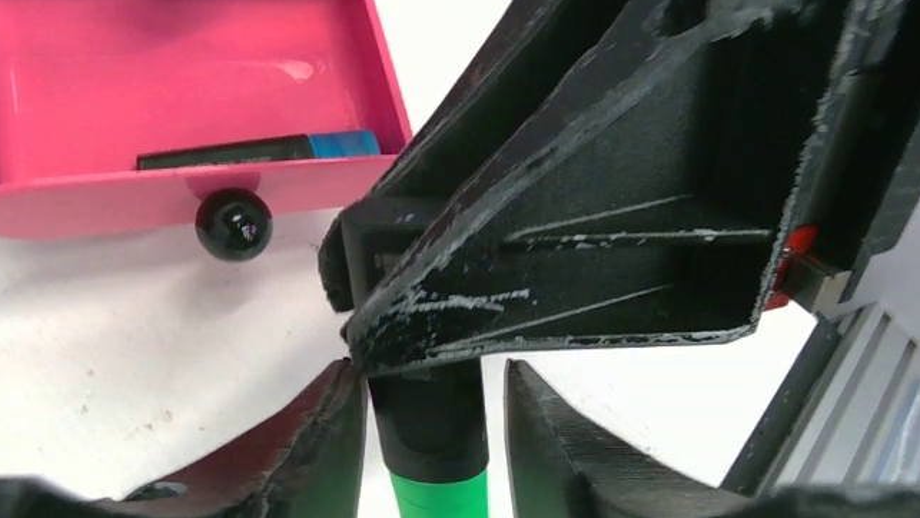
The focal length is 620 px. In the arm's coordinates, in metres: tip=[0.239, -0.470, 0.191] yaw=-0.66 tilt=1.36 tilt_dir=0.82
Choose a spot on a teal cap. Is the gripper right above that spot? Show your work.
Teal cap: at (444, 507)
Spot straight below the gripper: (436, 375)
Gap right in the image ≈ 0.008 m
Gap up in the image ≈ -0.028 m
Image right, in the arm's axes = (cos(yaw), sin(yaw)) = (cos(-0.66), sin(-0.66)) = (0.790, -0.613)
Image up, in the arm's axes = (-sin(yaw), cos(yaw)) = (0.613, 0.790)
Move = gap right × image right + gap up × image up = 0.008 × (0.790, -0.613) + (-0.028) × (0.613, 0.790) = (-0.011, -0.027) m
Goal = tip + move = (0.239, -0.470) + (-0.011, -0.027) = (0.228, -0.497) m
Distance to move = √((-0.011)² + (-0.027)²) = 0.029 m
Lined up (within 0.02 m)? 0.029 ≥ 0.02, so no
